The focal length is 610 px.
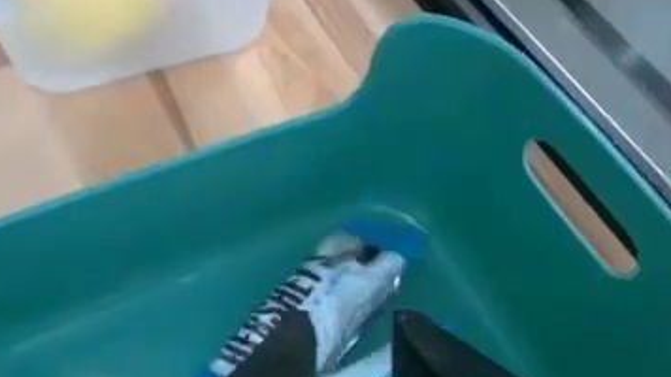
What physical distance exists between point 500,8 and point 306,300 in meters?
0.18

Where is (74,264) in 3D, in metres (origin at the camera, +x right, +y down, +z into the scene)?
(-0.082, 0.024, 0.189)

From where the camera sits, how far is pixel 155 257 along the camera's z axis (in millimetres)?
205

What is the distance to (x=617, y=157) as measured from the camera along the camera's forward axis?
16.6 cm

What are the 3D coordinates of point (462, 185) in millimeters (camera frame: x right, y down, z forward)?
(44, -1, 217)

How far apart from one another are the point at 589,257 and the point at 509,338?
4.6 centimetres

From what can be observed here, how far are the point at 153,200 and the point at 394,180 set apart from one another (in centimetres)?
8.9

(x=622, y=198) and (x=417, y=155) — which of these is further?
(x=417, y=155)

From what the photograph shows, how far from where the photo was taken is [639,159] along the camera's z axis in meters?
0.25

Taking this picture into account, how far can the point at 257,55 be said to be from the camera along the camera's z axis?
29.0 cm

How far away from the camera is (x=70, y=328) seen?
0.20m

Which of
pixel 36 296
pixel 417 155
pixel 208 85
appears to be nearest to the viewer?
pixel 36 296

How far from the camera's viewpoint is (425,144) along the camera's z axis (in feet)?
0.72

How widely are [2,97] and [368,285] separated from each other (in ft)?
0.59

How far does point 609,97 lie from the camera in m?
1.51

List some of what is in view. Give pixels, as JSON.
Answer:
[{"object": "blue-white candy", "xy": [311, 311]}]

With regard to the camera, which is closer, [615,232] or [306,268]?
[615,232]

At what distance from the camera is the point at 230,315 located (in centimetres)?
20.9
